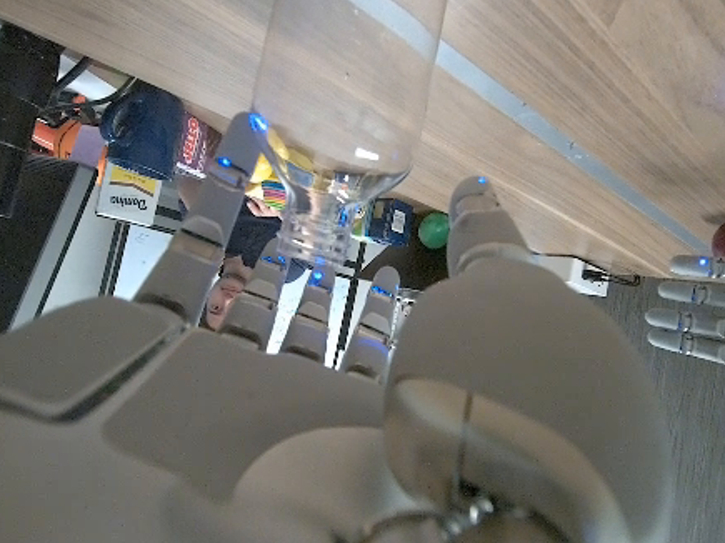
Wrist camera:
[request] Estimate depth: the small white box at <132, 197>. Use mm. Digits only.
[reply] 717
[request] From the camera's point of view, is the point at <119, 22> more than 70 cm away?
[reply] nope
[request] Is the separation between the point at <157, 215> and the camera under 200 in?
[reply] yep
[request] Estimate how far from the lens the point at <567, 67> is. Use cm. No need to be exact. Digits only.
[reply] 21
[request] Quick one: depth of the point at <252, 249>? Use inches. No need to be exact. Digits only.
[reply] 56
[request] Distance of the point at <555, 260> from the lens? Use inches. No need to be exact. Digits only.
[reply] 28
